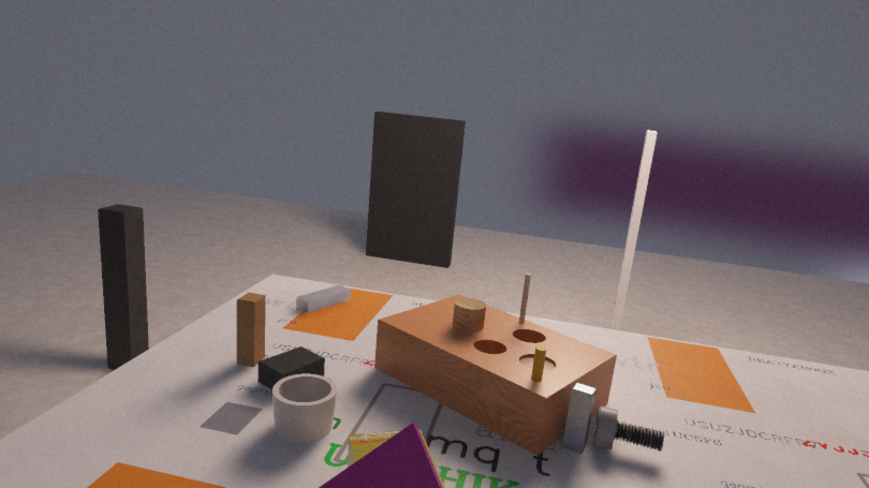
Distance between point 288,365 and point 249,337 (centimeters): 5.1 centimetres
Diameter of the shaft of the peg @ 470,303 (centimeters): 2.9 centimetres
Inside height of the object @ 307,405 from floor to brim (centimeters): 2.5 centimetres
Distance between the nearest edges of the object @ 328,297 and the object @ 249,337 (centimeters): 11.7 centimetres
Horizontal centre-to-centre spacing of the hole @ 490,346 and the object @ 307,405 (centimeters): 15.8 centimetres
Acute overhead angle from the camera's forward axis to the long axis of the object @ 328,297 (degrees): 36°
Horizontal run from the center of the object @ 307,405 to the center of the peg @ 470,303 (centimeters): 16.6 centimetres
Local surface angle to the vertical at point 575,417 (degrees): 0°
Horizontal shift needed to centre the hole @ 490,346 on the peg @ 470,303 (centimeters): 4.5 centimetres
